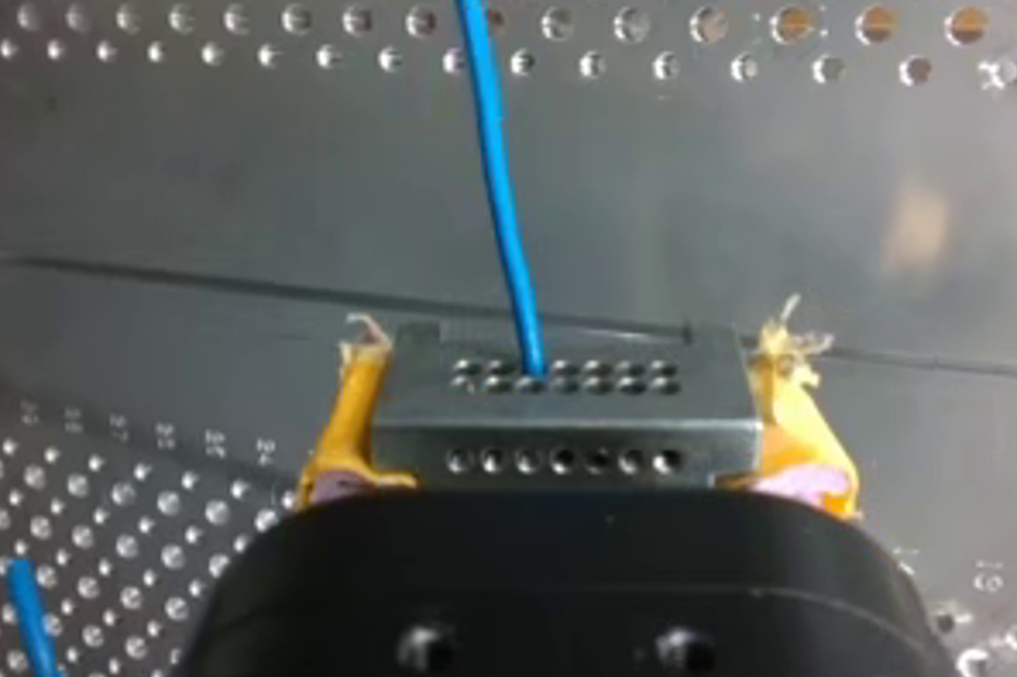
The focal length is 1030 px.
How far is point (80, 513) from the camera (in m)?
0.372
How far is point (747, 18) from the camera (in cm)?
25.3
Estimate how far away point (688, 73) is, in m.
0.261
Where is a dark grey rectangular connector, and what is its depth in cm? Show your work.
Position in the image: (637, 417)
Endpoints: (379, 405), (754, 405)
Span in pixels = 754 − 379 = 375 px
Actual span ≈ 4.2 cm
Distance from the camera = focal length × actual span / span in pixels = 1030 × 4.2 / 375 = 11.5 cm
